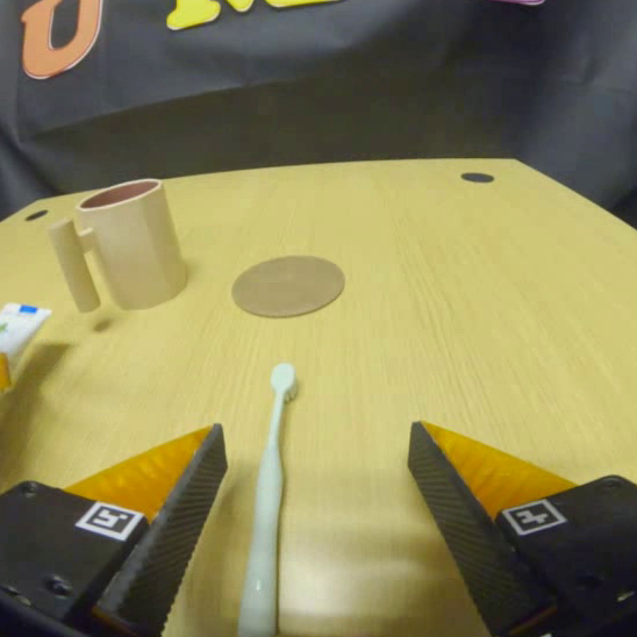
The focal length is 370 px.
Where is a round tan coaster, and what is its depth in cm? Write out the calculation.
Pixel: (286, 287)
Endpoints: (233, 286), (343, 286)
Apparent size = 343 - 233 = 110 px
True size: about 9.0 cm
Depth = focal length * true size / apparent size = 370 * 9.0 / 110 = 30.3 cm
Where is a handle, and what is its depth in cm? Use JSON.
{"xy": [74, 241], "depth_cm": 21.7}
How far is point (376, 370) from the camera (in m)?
0.203
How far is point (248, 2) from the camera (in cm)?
48.3
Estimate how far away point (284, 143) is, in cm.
62.6
